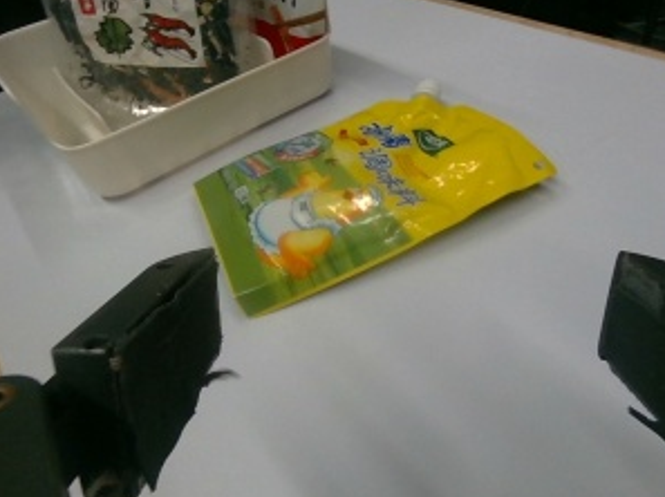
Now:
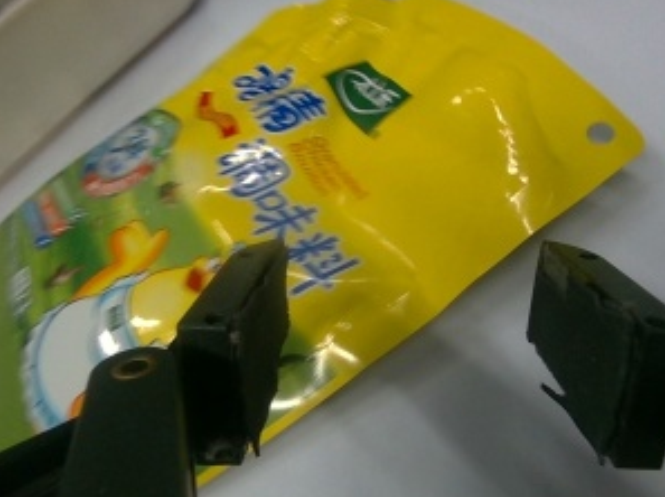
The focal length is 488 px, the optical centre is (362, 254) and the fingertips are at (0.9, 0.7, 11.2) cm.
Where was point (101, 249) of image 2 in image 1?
[293, 180]
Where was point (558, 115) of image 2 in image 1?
[521, 157]
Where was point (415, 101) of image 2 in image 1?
[455, 146]
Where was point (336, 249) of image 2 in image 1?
[416, 194]
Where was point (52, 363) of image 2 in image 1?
[267, 221]
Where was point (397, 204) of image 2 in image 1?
[444, 181]
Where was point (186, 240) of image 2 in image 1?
[342, 180]
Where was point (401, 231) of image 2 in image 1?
[446, 191]
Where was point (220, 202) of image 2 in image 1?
[359, 169]
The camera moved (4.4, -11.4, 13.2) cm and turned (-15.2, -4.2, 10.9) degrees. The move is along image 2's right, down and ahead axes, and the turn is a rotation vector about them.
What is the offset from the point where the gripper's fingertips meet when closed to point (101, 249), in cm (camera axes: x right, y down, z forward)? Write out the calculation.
Match in image 1: (293, 180)
Lens distortion: small
Without the rotation = (293, 180) rotated by (15.2, 4.2, -10.9) degrees = (299, 53)
Shift in x = 299 - 101 = 198 px
Pixels from centre = 299 - 362 = -63 px
Depth = (focal length * move right - pixels from centre * move ahead) / shift = (488 * 4.4 - (-63) * 13.2) / 198 = (2147.2 - (-831.6)) / 198 = 2978.8 / 198 = 15.0 cm
Right of the camera = (x - centre x) * depth / focal length = (101 - 362) * 15.0 / 488 = -8.0 cm
Down from the camera = (y - centre y) * depth / focal length = (249 - 254) * 15.0 / 488 = -0.2 cm
From the fingertips = (right, down, depth) - fingertips = (-8.0, -0.2, 15.0) - (0.9, 0.7, 11.2) = (-8.9, -0.9, 3.8) cm
Between the fingers? no
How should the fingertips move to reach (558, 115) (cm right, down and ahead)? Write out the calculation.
Match in image 1: (521, 157)
Lens distortion: small
Without the rotation = (521, 157) rotated by (15.2, 4.2, -10.9) degrees = (543, -30)
Shift in y = -30 - 115 = -145 px
Pixels from centre = -30 - 254 = -284 px
Depth = (focal length * move down - pixels from centre * move ahead) / shift = (488 * (-11.4) - (-284) * 13.2) / (-145) = (-5563.2 - (-3748.8)) / (-145) = -1814.4 / (-145) = 12.5 cm
Right of the camera = (x - centre x) * depth / focal length = (558 - 362) * 12.5 / 488 = 5.0 cm
Down from the camera = (y - centre y) * depth / focal length = (115 - 254) * 12.5 / 488 = -3.6 cm
From the fingertips = (right, down, depth) - fingertips = (5.0, -3.6, 12.5) - (0.9, 0.7, 11.2) = (4.1, -4.3, 1.3) cm
Between the fingers? no
